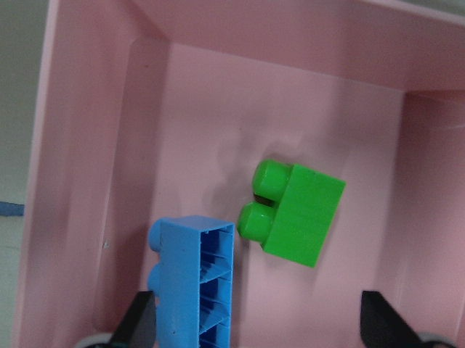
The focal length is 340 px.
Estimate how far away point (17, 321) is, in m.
0.157
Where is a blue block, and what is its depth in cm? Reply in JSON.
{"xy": [191, 278], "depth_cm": 19.9}
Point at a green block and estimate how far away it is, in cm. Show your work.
Position in the image: (289, 226)
Edge pixels: (273, 253), (304, 167)
Size in pixels = √((304 − 273)² + (253 − 167)²) = 91 px
Real size ≈ 6.3 cm
Distance from the camera = focal length × real size / size in pixels = 340 × 6.3 / 91 = 23.5 cm
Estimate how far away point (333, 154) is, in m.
0.266
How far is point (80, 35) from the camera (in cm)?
17.3
